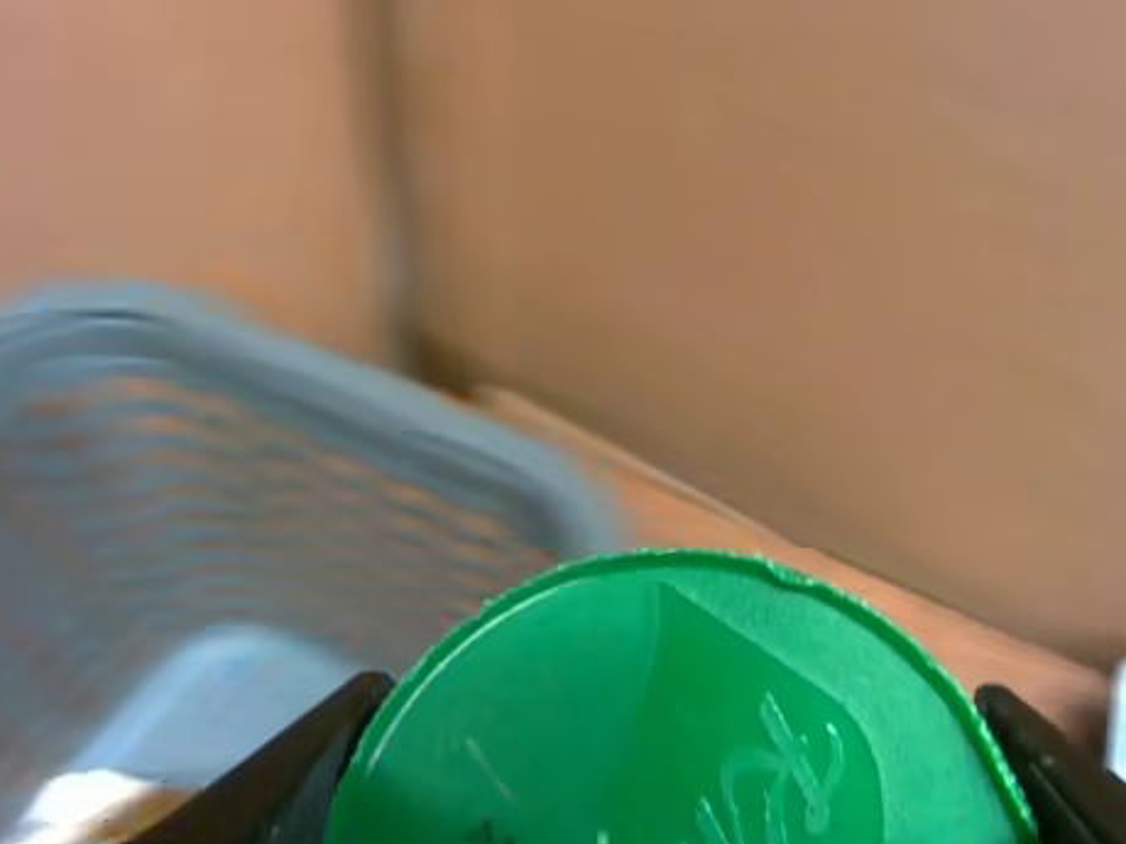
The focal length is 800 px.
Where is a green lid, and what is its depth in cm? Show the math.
Pixel: (679, 722)
Edge pixels: (378, 715), (975, 715)
Size in pixels = 975 - 378 = 597 px
Physical size ≈ 5.6 cm
Depth = focal length * physical size / size in pixels = 800 * 5.6 / 597 = 7.5 cm
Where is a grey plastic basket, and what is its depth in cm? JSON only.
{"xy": [211, 517], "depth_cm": 42.8}
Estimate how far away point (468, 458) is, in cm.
32.9
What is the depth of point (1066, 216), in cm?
43.1
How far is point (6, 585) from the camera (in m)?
0.357
